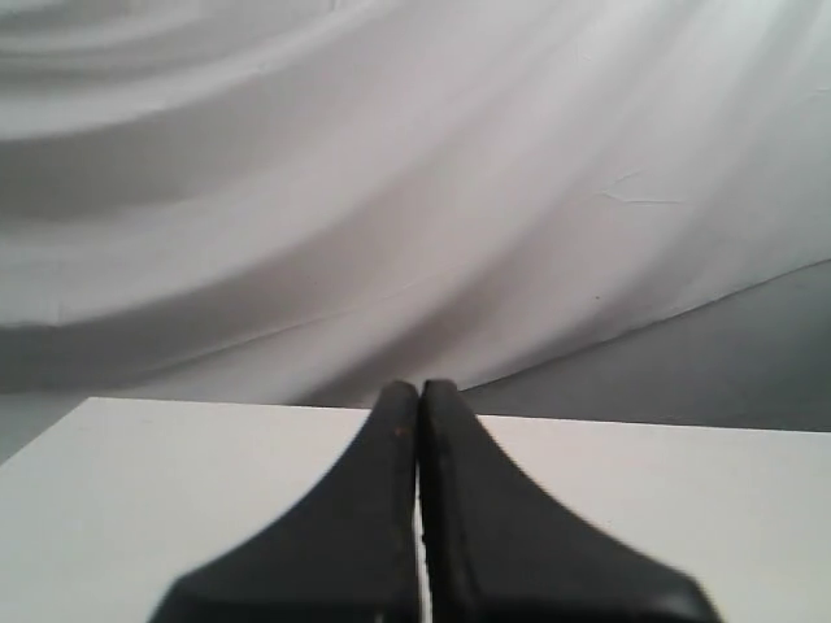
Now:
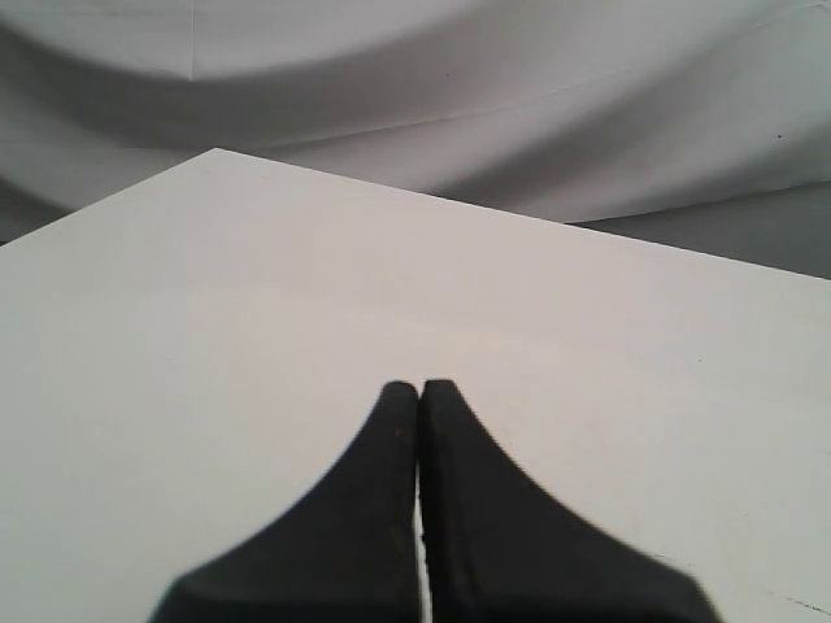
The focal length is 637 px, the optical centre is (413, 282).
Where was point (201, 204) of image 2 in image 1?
[83, 468]
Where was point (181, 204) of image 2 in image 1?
[61, 473]
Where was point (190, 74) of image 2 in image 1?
[57, 318]
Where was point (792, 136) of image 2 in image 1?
[607, 295]
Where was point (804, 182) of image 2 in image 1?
[627, 329]
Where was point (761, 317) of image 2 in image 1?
[614, 474]
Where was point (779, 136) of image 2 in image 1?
[597, 297]
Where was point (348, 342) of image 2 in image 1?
hidden
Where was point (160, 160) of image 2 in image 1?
[31, 404]
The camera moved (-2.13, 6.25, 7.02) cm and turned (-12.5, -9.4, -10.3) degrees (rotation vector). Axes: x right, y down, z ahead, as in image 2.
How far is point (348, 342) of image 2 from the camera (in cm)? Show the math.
In image 1: hidden, so can't triangulate
Depth ≈ 45.9 cm
